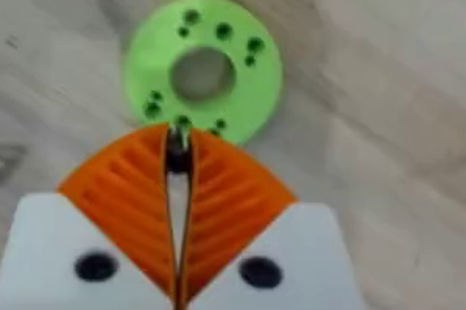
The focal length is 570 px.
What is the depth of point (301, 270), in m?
0.115
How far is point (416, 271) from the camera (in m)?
0.375
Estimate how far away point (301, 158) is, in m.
0.354
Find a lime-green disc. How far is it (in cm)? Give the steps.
Position in the image: (203, 72)
Endpoints: (129, 47), (281, 82)
Apparent size = √((281 − 129)² + (82 − 47)²) = 156 px
Real size ≈ 8.8 cm
Depth = focal length × real size ÷ apparent size = 570 × 8.8 ÷ 156 = 32.2 cm
